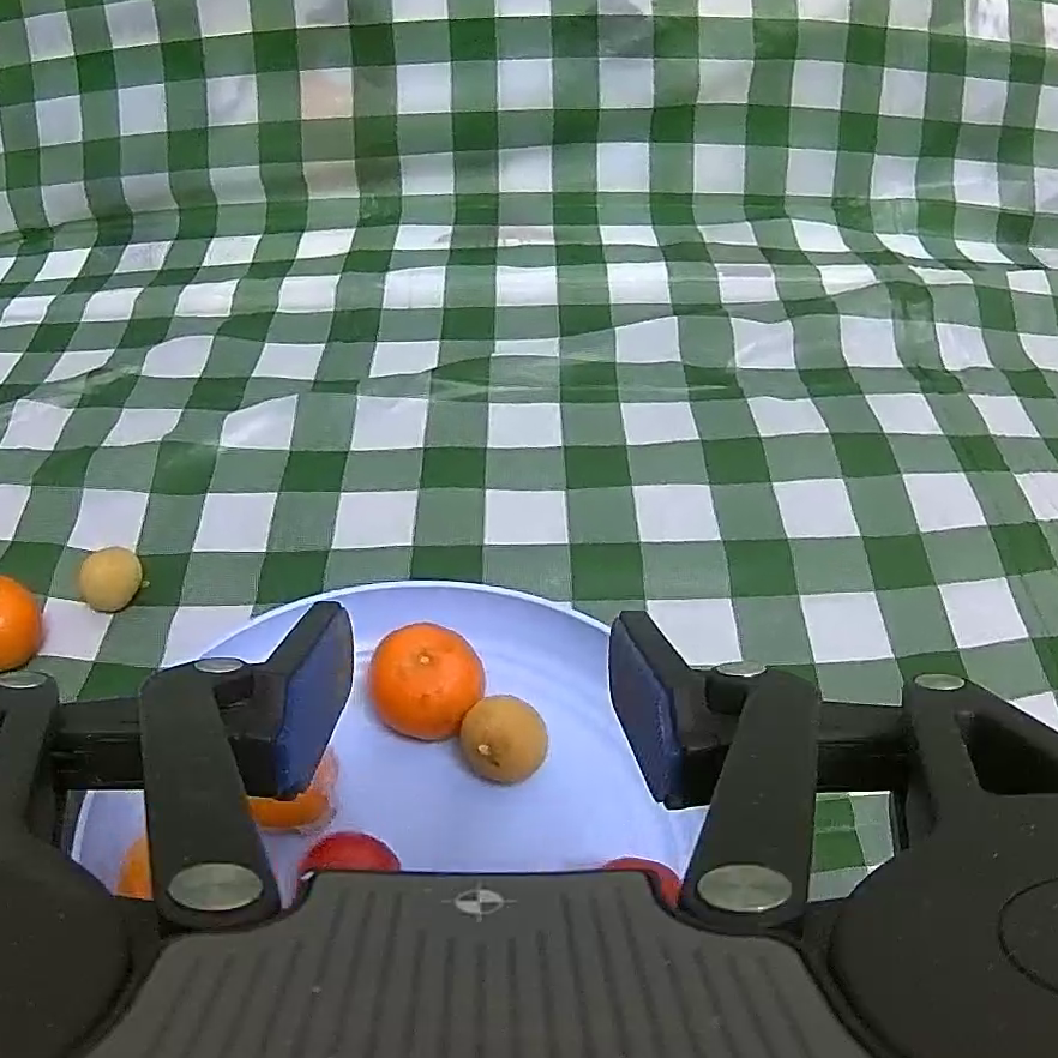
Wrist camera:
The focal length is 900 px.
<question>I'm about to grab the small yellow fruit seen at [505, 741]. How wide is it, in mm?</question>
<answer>Roughly 27 mm.</answer>
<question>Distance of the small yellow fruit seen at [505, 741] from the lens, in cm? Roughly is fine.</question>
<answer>Estimated at 26 cm.</answer>
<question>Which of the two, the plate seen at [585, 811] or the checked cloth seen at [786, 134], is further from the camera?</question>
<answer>My answer is the checked cloth.</answer>
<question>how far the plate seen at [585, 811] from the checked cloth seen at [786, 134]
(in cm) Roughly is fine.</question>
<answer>Straight line: 43 cm.</answer>
